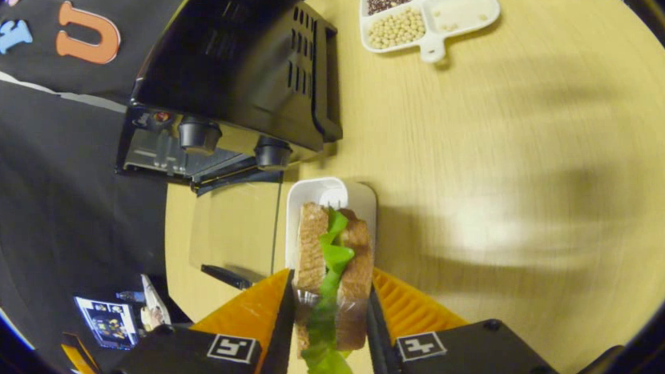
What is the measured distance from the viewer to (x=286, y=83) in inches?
8.46

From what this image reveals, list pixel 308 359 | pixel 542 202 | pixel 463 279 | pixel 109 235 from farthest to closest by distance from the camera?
pixel 109 235 → pixel 463 279 → pixel 542 202 → pixel 308 359

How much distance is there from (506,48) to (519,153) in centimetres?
10.8

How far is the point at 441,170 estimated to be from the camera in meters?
0.195

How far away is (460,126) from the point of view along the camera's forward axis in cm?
18.6

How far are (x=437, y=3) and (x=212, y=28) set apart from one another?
0.739 feet

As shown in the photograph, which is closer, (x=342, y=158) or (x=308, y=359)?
(x=308, y=359)

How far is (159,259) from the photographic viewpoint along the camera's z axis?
42.80 inches

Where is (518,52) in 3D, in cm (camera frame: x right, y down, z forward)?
(16.1, -12.5, 14.7)

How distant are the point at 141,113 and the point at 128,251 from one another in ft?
4.270

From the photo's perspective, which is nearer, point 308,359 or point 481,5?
point 308,359

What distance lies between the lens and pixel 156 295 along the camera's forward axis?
864 millimetres

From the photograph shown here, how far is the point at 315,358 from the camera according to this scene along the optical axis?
4.19 inches

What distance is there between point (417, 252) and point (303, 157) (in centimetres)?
14.9

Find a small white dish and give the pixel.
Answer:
[330, 195]

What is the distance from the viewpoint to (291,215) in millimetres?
231

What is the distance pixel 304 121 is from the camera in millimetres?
228

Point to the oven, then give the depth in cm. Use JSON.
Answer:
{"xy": [234, 68], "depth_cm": 17.6}

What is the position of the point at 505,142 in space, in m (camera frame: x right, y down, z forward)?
(0.132, -0.036, 0.160)
